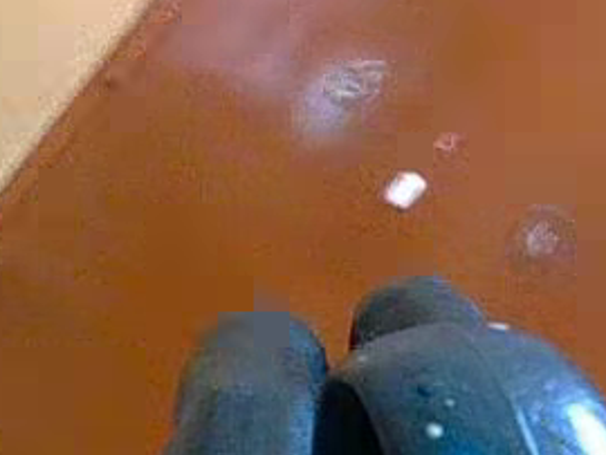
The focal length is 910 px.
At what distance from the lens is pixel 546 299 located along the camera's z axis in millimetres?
666

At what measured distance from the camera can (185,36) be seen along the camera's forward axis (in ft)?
3.216

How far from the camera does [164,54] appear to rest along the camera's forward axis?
985 millimetres

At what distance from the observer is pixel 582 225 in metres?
0.676

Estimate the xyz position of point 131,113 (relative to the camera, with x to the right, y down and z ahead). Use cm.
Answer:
(-17.9, -11.9, 97.9)

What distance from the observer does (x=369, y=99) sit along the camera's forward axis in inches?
32.65

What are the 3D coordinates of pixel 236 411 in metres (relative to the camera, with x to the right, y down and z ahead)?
(-0.005, 0.014, 0.070)

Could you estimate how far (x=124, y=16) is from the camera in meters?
1.070

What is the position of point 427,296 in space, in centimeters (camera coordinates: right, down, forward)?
(1.3, 0.7, 9.3)

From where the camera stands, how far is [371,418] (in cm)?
6.1

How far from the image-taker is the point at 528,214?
0.702m

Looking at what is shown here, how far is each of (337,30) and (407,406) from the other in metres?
0.840

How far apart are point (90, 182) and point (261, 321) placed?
914 millimetres

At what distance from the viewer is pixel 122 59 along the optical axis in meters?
1.016
